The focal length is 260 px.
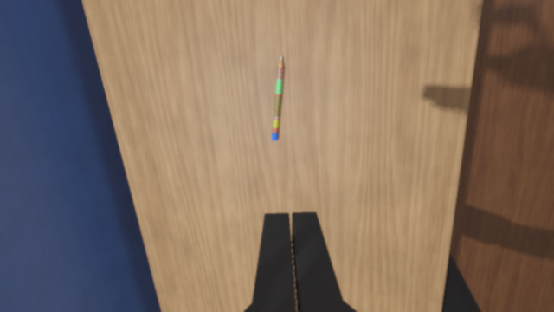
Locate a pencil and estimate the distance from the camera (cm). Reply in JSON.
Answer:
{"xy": [277, 100], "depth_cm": 36.0}

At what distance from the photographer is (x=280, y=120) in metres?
0.375

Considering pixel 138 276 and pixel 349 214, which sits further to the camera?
pixel 138 276

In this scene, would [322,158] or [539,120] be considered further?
[539,120]

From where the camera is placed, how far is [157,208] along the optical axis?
0.494m

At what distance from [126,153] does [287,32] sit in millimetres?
356

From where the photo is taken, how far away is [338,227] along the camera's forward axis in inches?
15.76

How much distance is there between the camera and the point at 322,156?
0.374m

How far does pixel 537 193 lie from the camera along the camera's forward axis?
0.848 metres

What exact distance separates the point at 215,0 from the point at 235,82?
0.109 m

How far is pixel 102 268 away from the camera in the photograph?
1.895 ft

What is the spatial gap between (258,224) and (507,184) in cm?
90.4

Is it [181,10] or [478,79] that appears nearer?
[181,10]

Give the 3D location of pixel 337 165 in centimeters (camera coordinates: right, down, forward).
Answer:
(8.6, 1.3, 37.2)

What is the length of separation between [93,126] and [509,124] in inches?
45.29

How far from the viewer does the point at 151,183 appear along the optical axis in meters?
0.479

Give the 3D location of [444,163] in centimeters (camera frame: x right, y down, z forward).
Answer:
(21.4, 0.9, 33.2)

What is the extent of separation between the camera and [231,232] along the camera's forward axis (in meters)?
0.462
